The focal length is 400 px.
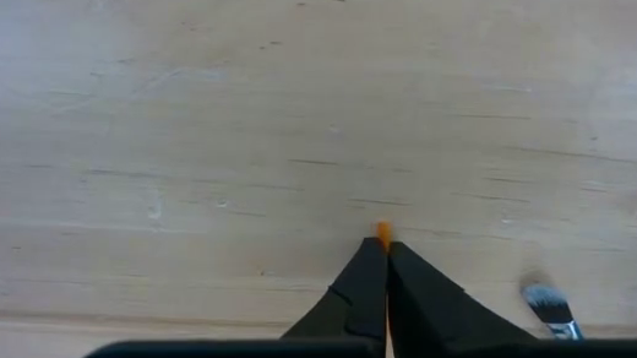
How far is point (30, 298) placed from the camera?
12.4cm

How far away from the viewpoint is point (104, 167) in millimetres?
104

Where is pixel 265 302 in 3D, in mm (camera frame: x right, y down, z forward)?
(-16, 36, 117)

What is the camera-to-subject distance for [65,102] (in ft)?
0.319

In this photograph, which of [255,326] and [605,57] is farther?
[255,326]

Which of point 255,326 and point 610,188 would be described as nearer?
point 610,188

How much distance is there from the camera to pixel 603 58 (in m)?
0.082

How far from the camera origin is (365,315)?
6.5 cm

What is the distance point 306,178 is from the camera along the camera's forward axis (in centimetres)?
10.0

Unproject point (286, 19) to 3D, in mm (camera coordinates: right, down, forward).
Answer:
(-7, -34, 85)

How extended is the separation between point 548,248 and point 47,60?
0.131 metres

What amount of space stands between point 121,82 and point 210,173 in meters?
0.028

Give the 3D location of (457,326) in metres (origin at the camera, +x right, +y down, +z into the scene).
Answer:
(0.022, 0.023, 0.060)

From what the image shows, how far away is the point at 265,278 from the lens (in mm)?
114

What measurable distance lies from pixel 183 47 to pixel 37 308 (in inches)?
3.77

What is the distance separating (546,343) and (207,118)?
0.271 feet

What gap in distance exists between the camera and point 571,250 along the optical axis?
0.335 feet

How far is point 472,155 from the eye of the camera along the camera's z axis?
0.094 m

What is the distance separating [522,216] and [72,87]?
0.374ft

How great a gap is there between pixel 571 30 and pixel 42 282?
0.154m

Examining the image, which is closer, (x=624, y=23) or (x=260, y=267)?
(x=624, y=23)
